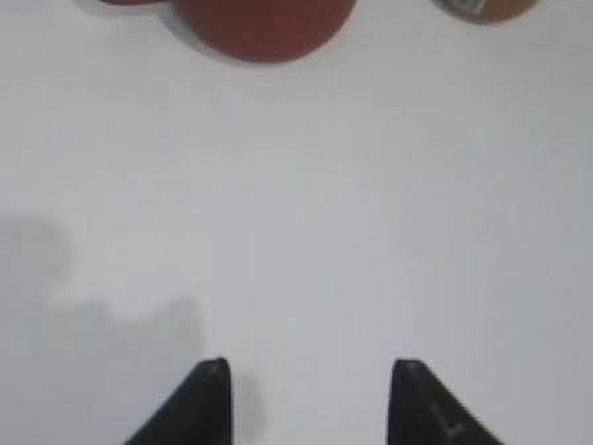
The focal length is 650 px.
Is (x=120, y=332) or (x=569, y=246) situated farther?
(x=569, y=246)

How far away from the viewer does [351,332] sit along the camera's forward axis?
267mm

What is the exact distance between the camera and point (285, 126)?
0.295 meters

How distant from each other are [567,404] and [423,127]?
13.4 centimetres

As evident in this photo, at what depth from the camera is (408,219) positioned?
28.6 centimetres

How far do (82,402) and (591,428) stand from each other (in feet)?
0.660

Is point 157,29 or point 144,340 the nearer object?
point 144,340

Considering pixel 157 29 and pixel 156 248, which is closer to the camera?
pixel 156 248

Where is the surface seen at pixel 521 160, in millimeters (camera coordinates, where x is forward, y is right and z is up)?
(301, 103, 29)

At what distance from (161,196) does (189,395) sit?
187mm

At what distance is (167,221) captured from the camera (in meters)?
0.275

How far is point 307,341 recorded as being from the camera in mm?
263

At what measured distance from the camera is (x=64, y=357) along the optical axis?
25.2cm

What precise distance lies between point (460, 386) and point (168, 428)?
0.196 m

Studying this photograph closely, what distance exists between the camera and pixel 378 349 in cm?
26.5

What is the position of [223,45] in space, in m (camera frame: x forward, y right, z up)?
(0.292, -0.032, 0.079)

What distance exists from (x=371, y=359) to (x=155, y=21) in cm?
18.3

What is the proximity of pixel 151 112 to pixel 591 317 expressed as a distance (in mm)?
211

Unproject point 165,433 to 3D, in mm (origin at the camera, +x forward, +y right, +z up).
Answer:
(89, -18, -29)

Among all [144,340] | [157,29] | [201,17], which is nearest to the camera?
[144,340]

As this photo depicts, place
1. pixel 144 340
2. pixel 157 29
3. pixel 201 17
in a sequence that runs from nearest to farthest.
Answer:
pixel 144 340, pixel 201 17, pixel 157 29

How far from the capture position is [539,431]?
0.261m

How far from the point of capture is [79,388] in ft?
0.817
